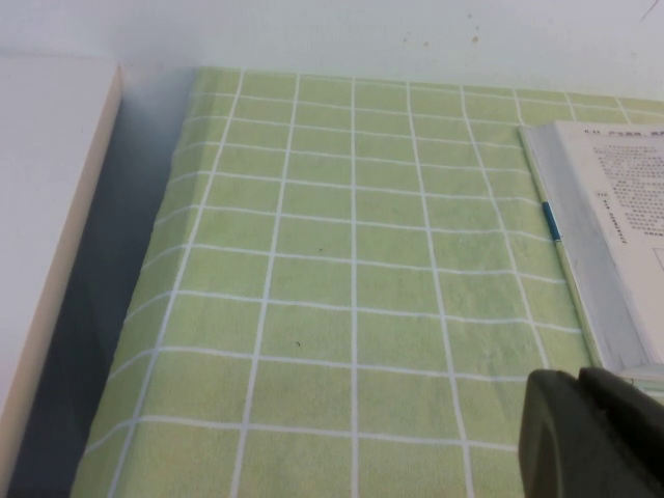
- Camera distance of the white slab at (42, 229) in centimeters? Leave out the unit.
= 38.8
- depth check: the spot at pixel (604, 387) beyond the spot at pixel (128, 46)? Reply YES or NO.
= NO
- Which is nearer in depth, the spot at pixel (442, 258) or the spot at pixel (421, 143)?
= spot at pixel (442, 258)
